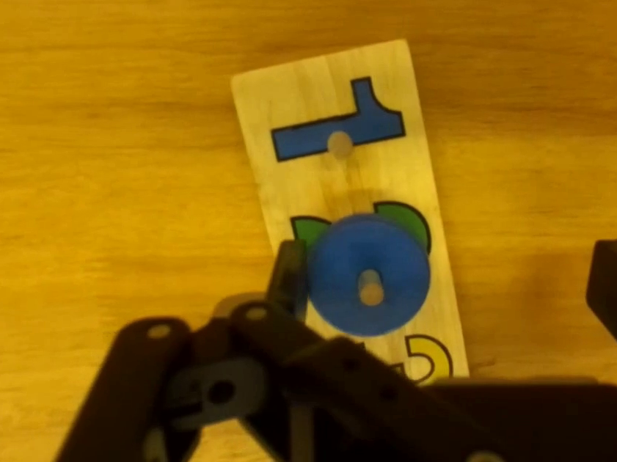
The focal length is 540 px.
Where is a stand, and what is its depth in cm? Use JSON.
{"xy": [303, 188], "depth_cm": 17.4}
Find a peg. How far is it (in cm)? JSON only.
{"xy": [370, 291], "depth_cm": 15.1}
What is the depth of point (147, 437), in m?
0.081
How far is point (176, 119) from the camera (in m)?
0.171
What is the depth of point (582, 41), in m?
0.172
